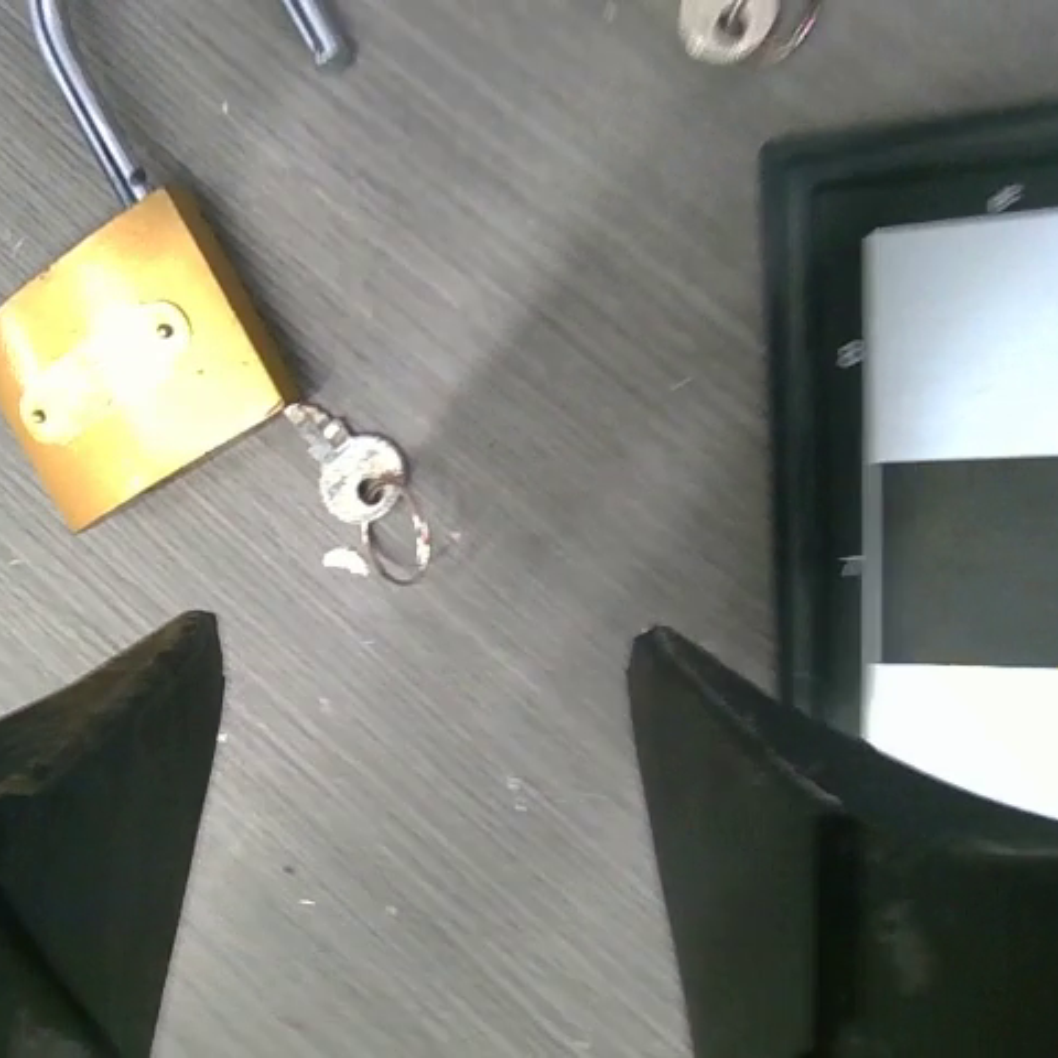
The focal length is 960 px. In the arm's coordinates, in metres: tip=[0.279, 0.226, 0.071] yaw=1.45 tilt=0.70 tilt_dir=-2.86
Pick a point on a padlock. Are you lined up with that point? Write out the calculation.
Padlock: at (124, 353)
Spot straight below the gripper: (511, 550)
Error right in the image ≈ -0.078 m
Error up in the image ≈ 0.041 m
Image right, in the arm's axes = (cos(yaw), sin(yaw)) = (cos(1.45), sin(1.45)) = (0.121, 0.993)
Image up, in the arm's axes = (-sin(yaw), cos(yaw)) = (-0.993, 0.121)
Move = error right * image right + error up * image up = -0.078 * (0.121, 0.993) + 0.041 * (-0.993, 0.121) = (-0.050, -0.072) m
Goal = tip + move = (0.279, 0.226) + (-0.050, -0.072) = (0.229, 0.154) m
Length of the move = sqrt((-0.050)^2 + (-0.072)^2) = 0.088 m
Lined up (within 0.02 m)? 0.088 >= 0.02, so no
